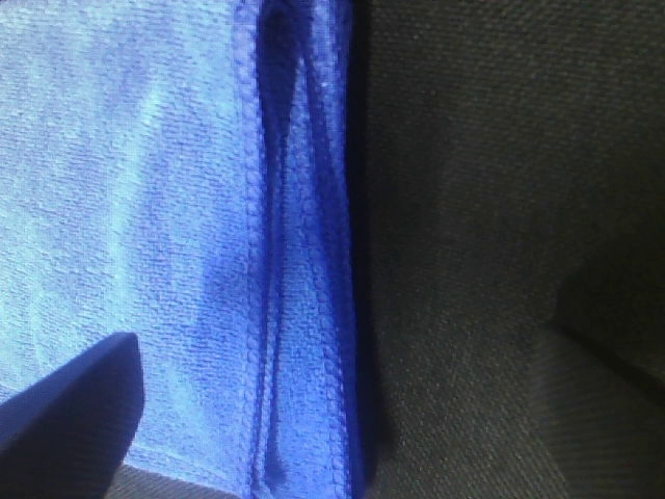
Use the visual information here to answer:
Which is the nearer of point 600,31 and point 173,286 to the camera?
point 600,31

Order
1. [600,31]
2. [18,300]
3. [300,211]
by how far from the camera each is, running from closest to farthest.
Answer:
1. [600,31]
2. [300,211]
3. [18,300]

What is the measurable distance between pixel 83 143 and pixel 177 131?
0.113ft

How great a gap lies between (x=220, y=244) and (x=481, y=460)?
3.44 inches

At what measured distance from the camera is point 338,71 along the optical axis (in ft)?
0.374

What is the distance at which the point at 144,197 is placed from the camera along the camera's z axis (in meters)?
0.137

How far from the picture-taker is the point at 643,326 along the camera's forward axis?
0.110 m

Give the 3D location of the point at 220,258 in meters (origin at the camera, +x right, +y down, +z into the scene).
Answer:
(-0.028, 0.007, 0.132)

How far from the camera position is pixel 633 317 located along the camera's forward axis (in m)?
0.111

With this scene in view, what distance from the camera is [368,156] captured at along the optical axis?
124mm

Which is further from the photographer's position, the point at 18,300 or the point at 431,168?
the point at 18,300

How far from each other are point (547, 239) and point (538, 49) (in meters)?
0.039

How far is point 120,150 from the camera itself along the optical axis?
0.138 metres

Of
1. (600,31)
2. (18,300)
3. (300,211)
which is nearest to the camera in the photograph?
(600,31)

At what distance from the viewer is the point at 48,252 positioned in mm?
160

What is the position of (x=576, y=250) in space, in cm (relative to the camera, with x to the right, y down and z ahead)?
(5.2, 0.4, 11.2)

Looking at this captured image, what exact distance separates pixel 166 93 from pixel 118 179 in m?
0.029

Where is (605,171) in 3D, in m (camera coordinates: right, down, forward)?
(0.055, -0.012, 0.105)

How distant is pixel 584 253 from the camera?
0.364ft

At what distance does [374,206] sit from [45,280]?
108mm

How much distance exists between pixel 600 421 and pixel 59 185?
0.146 m

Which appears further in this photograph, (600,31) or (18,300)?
(18,300)

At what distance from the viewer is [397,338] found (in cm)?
13.5
